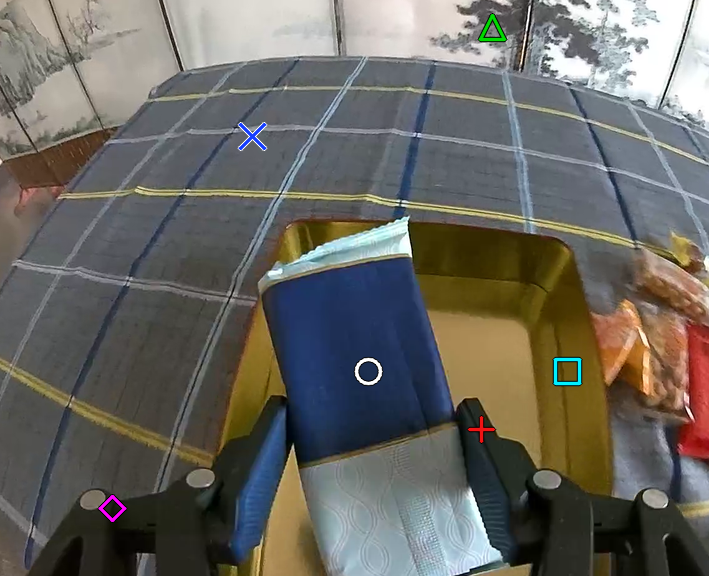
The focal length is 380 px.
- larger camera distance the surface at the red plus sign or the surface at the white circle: The surface at the white circle
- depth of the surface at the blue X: 40.0 cm
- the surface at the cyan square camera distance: 20.0 cm
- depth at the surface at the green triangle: 78.2 cm
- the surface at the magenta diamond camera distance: 6.3 cm
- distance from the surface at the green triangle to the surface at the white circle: 103.7 cm
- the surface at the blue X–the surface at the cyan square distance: 38.6 cm
